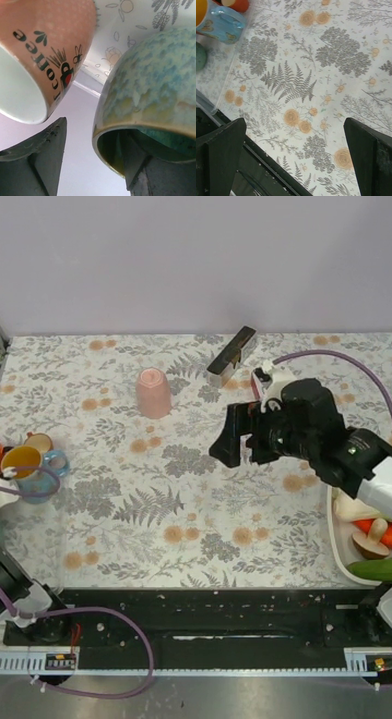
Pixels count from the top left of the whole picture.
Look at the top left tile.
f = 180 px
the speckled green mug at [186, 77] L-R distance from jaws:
right 1.6 inches
